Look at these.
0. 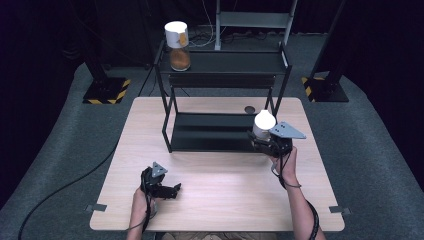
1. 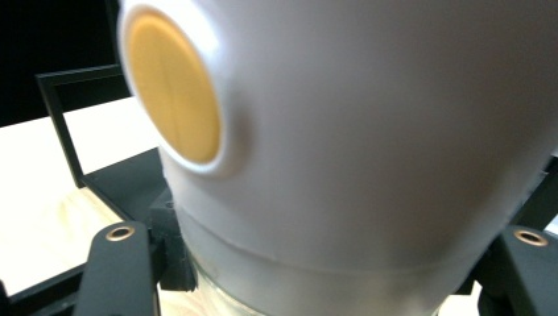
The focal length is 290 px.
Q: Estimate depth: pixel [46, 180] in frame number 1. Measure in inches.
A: Roughly 12.3 inches.
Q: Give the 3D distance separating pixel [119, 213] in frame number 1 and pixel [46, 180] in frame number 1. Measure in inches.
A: approx 4.2 inches
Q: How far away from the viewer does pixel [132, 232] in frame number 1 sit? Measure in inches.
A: It's about 2.8 inches away.
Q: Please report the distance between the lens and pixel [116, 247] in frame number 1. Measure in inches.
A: About 2.6 inches.
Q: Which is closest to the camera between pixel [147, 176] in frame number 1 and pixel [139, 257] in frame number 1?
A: It's pixel [139, 257] in frame number 1.
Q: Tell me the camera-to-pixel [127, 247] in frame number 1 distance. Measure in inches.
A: Maybe 2.6 inches.
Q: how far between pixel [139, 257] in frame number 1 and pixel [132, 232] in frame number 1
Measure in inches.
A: Estimated: 0.4 inches.
